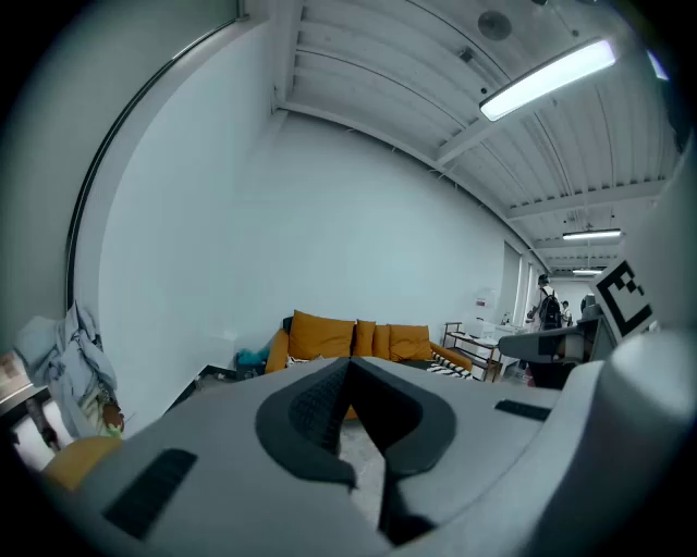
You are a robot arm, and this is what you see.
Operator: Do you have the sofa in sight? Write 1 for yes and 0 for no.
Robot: 1
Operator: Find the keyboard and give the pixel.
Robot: no keyboard visible
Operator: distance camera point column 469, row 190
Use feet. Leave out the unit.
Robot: 6.1
